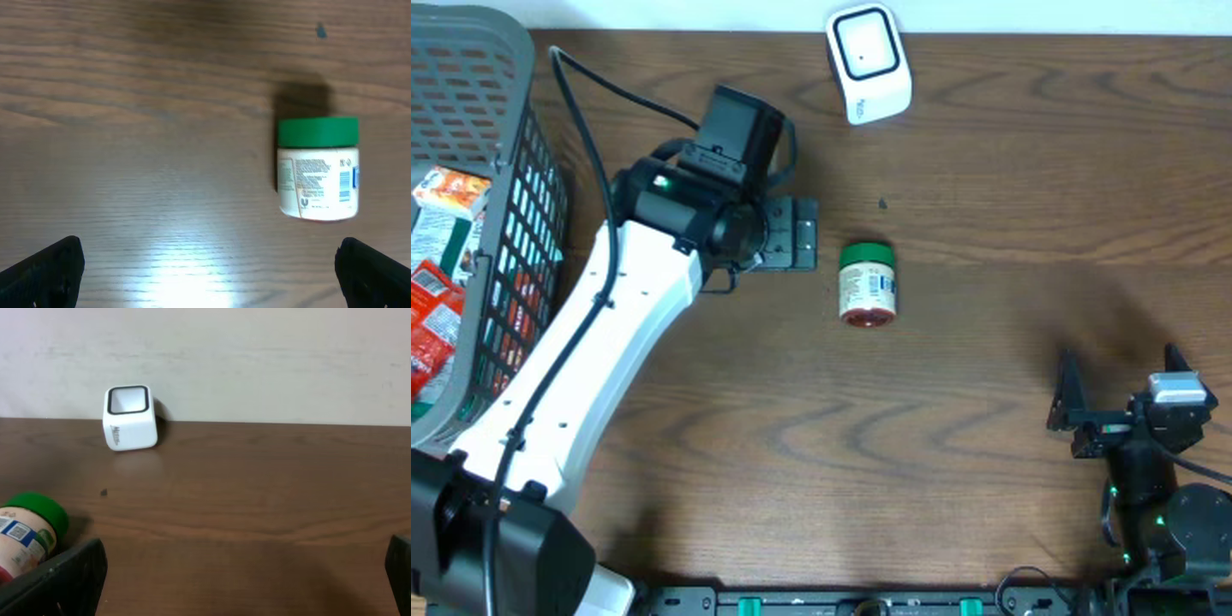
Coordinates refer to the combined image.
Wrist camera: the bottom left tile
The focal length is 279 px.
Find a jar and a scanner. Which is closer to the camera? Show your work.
Jar: pixel (13, 539), depth ≈ 24.2 cm
Scanner: pixel (130, 417), depth ≈ 47.5 cm
Comparison: 24.2 < 47.5
Closer: jar
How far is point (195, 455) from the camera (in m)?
0.484
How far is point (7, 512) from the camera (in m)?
0.258
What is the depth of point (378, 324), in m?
0.495
